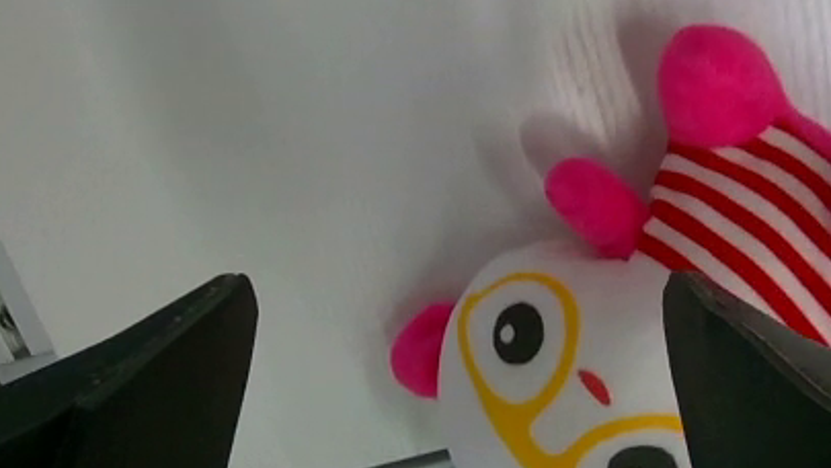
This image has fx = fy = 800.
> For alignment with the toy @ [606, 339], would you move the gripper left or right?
right
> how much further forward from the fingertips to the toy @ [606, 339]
about 0.04m
